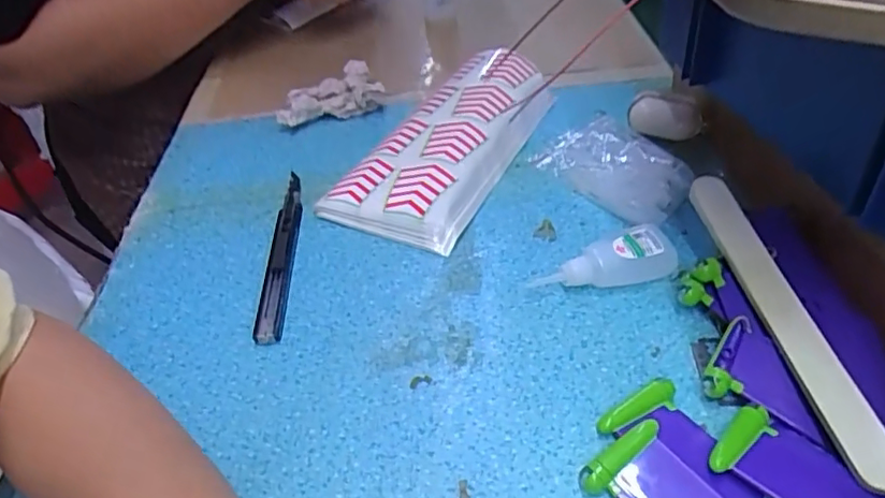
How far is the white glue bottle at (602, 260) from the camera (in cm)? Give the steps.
Edges: (526, 285), (677, 251)
Physical size across the view ≈ 9.0 cm
Size in the image = √((677 − 526)² + (285 − 251)²) = 155 px
Focal length ≈ 630 px
Depth = focal length × physical size / size in the image = 630 × 9.0 / 155 = 36.6 cm
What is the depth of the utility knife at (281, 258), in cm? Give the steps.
Edges: (298, 177), (265, 344)
Physical size across the view ≈ 11.2 cm
Size in the image = √((298 − 265)² + (344 − 177)²) = 170 px
Depth = focal length × physical size / size in the image = 630 × 11.2 / 170 = 41.5 cm
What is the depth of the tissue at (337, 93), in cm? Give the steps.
Edges: (282, 125), (372, 78)
Physical size across the view ≈ 8.8 cm
Size in the image = √((372 − 282)² + (125 − 78)²) = 102 px
Depth = focal length × physical size / size in the image = 630 × 8.8 / 102 = 54.4 cm
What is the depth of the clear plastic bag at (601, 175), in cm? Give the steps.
Edges: (562, 134), (678, 206)
Physical size across the view ≈ 9.8 cm
Size in the image = √((678 − 562)² + (206 − 134)²) = 137 px
Depth = focal length × physical size / size in the image = 630 × 9.8 / 137 = 45.1 cm
